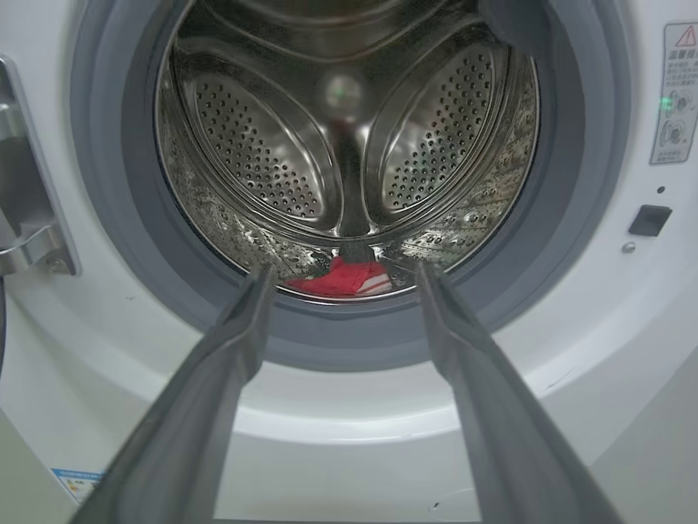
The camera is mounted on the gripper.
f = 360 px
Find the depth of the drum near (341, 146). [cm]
58.2
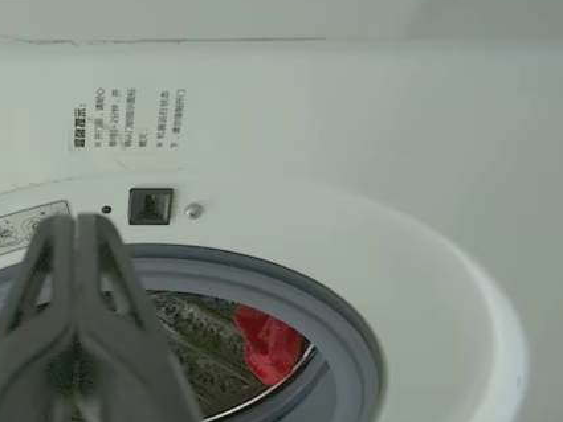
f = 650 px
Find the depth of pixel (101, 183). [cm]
31.1
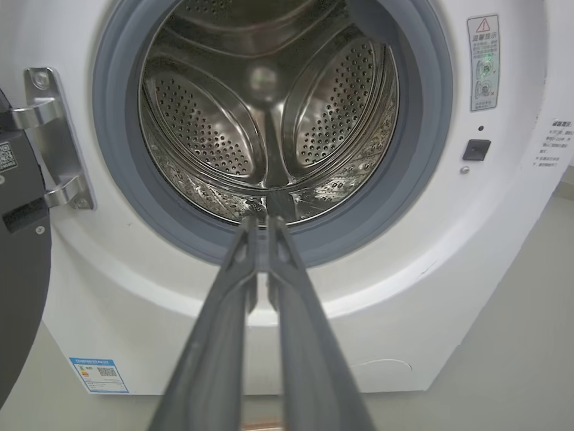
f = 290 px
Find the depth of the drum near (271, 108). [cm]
62.8
